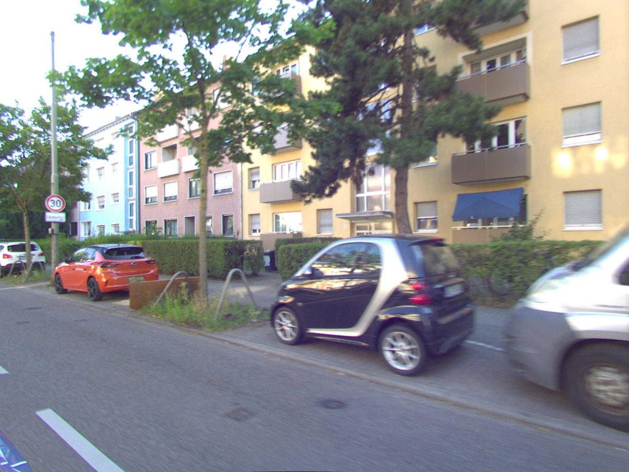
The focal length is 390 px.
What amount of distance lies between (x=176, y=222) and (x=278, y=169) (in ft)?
38.8

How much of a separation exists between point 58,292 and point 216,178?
1579 cm

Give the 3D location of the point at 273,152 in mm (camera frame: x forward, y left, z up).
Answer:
(8637, 918, 1791)

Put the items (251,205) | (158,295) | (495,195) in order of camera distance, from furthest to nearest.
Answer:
(251,205) → (495,195) → (158,295)

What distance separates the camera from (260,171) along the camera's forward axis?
23056 millimetres

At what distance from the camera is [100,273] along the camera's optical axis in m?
9.72

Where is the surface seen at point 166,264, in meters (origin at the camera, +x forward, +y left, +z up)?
(15.74, 6.01, -1.12)

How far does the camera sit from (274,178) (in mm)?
22701

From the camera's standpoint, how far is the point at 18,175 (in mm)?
15201

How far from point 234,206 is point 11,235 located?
29.3m

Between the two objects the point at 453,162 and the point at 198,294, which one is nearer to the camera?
the point at 198,294

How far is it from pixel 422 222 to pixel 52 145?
15342mm

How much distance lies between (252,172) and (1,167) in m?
12.4

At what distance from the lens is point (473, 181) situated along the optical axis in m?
14.8

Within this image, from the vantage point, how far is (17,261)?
17.1 meters

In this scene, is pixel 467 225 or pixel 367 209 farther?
pixel 367 209

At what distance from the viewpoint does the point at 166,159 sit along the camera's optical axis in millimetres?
30785

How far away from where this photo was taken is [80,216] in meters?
40.5

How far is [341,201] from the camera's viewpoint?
1935 centimetres

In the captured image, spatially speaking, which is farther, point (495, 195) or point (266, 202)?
point (266, 202)

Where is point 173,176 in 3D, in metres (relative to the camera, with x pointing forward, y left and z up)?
(29.26, 10.69, 4.37)

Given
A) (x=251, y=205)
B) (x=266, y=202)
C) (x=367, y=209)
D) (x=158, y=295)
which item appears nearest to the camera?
(x=158, y=295)

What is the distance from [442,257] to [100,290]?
8606mm
